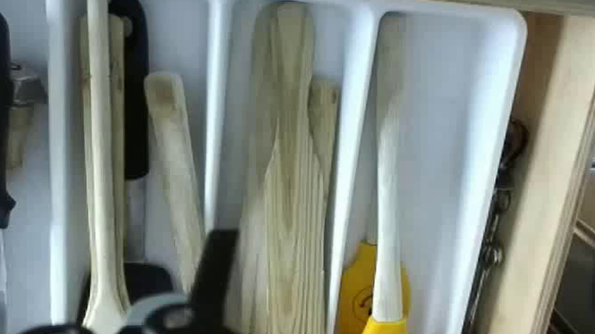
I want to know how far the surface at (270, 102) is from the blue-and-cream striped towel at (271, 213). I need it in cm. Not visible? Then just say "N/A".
N/A
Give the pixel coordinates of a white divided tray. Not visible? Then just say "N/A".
(218, 84)
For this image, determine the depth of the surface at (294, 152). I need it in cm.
42.7 cm
